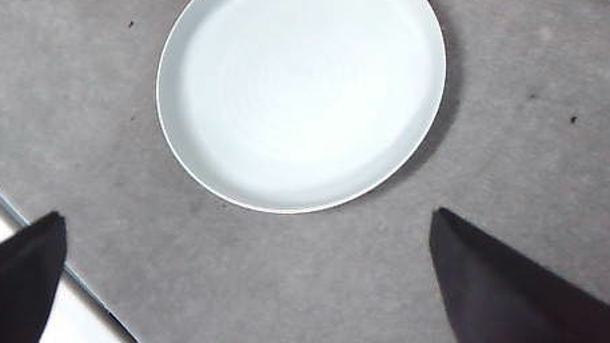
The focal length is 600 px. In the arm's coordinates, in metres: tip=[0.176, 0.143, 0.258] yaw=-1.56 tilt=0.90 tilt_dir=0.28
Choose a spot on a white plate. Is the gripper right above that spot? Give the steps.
White plate: pixel (300, 72)
Where the gripper would land: (387, 337)
Error right in the picture ≈ -0.037 m
Error up in the picture ≈ 0.158 m
Picture right, in the arm's axes = (cos(yaw), sin(yaw)) = (cos(-1.56), sin(-1.56)) = (0.011, -1.000)
Picture up, in the arm's axes = (-sin(yaw), cos(yaw)) = (1.000, 0.011)
Move = error right * picture right + error up * picture up = -0.037 * (0.011, -1.000) + 0.158 * (1.000, 0.011) = (0.158, 0.039) m
New position = tip + move = (0.176, 0.143) + (0.158, 0.039) = (0.334, 0.182) m
Distance to move = sqrt(0.158^2 + 0.039^2) = 0.163 m
Lined up (within 0.02 m)? 0.163 >= 0.02, so no
